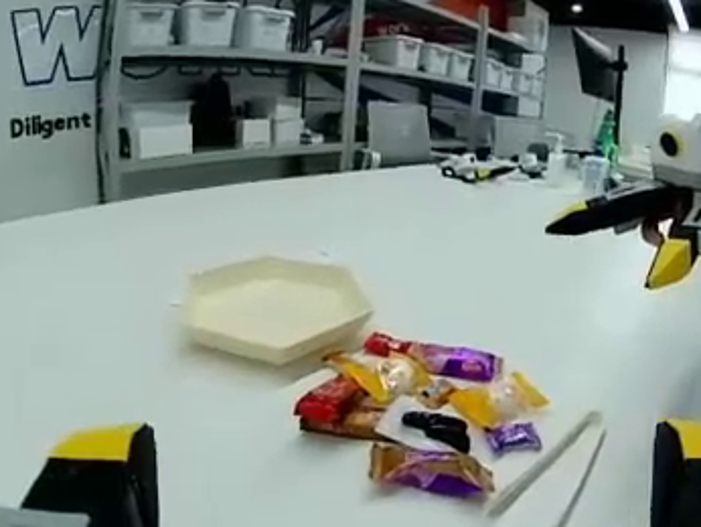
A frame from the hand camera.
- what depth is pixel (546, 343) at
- The depth is 1.4 feet.
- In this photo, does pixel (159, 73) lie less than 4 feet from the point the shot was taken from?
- No
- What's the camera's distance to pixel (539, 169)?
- Pixel (539, 169) sits about 5.4 feet away.
